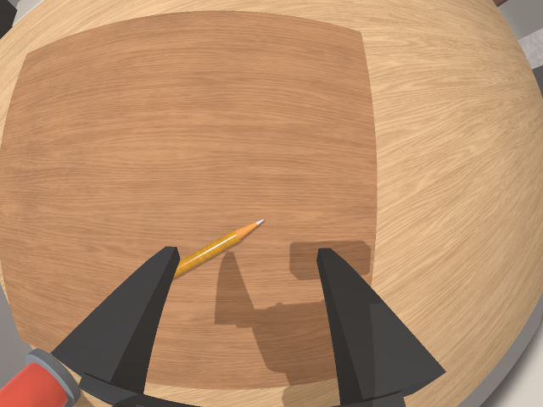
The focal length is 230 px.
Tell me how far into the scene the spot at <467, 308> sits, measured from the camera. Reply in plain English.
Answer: Measured from the camera, the spot at <467, 308> is 23.1 cm away.
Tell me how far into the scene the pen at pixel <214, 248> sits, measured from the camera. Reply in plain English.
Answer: Measured from the camera, the pen at pixel <214, 248> is 16.8 cm away.
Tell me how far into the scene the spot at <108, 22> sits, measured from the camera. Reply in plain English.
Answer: Measured from the camera, the spot at <108, 22> is 15.6 cm away.
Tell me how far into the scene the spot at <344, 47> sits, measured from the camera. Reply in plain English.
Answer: Measured from the camera, the spot at <344, 47> is 19.5 cm away.
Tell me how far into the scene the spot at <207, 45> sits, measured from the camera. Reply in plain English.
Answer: Measured from the camera, the spot at <207, 45> is 17.5 cm away.
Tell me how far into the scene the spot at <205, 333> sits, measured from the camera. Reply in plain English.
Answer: Measured from the camera, the spot at <205, 333> is 17.7 cm away.
